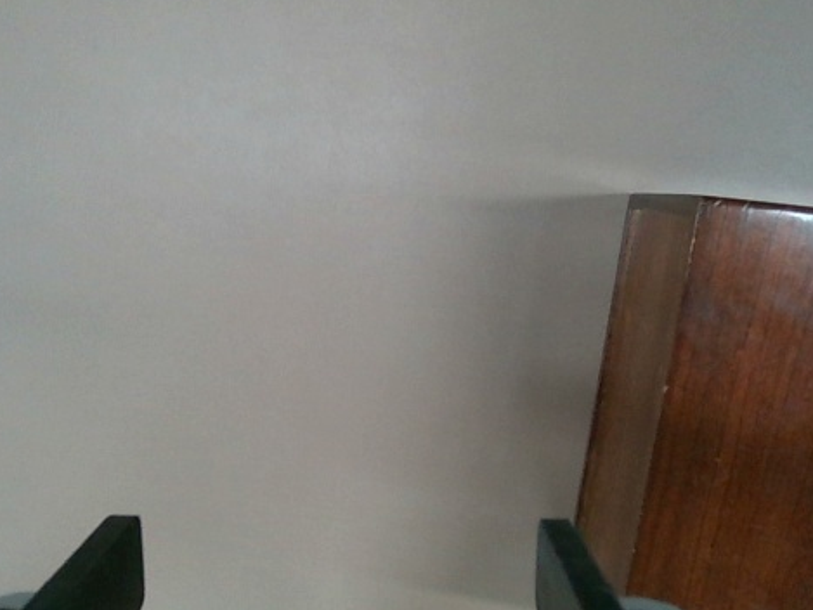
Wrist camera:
> Should you shift left or right to be lined up with the box at [767, 434]?
A: left B: right
B
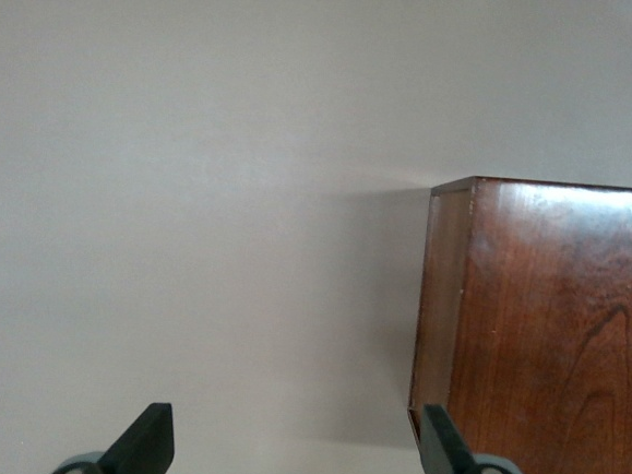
> Should you shift left or right to be lined up with the box at [549, 329]?
A: right B: left
A
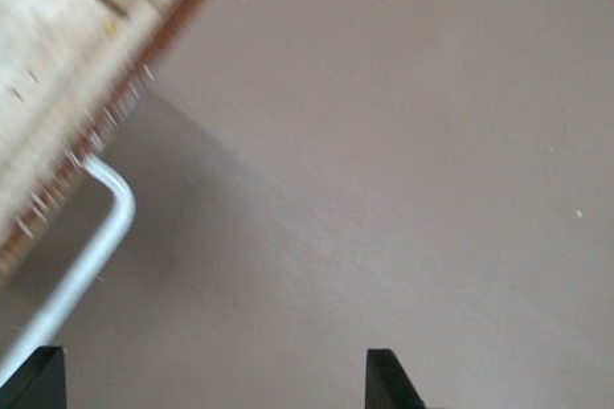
> Should you shift left or right to be lined up with the handle at [86, 257]?
A: left B: right
A
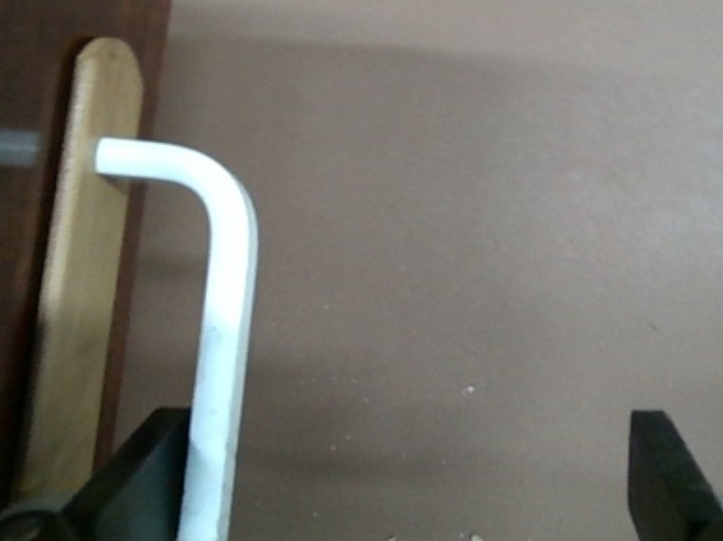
> Should you shift left or right to be lined up with the handle at [215, 337]?
A: left B: right
A
